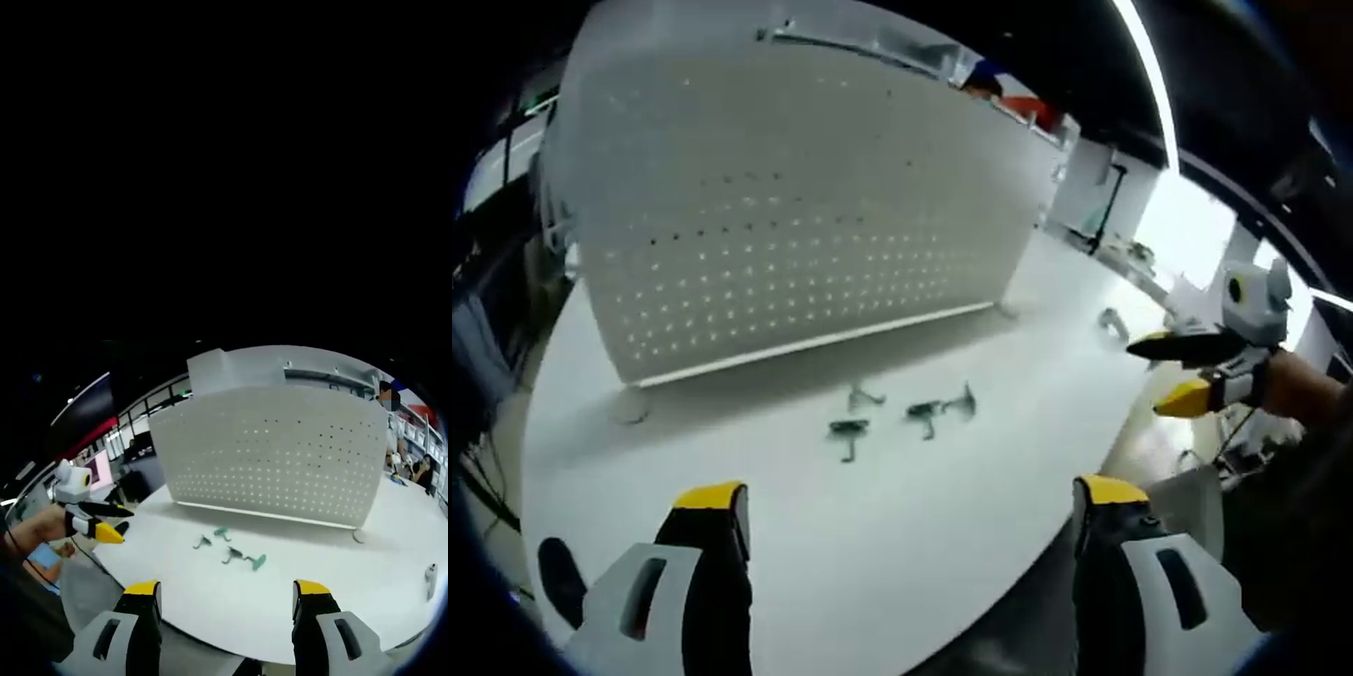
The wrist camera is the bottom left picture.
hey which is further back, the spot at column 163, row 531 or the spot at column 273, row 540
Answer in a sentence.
The more distant is the spot at column 163, row 531.
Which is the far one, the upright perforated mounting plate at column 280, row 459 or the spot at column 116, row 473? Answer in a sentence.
My answer is the spot at column 116, row 473.
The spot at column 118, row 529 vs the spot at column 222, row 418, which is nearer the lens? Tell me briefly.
The spot at column 222, row 418.
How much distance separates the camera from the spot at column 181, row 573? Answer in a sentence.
I'd say 13.0 inches.
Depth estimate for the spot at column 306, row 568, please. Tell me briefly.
Somewhere near 11.3 inches.
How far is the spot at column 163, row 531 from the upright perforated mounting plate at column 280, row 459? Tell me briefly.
Around 16.6 inches.
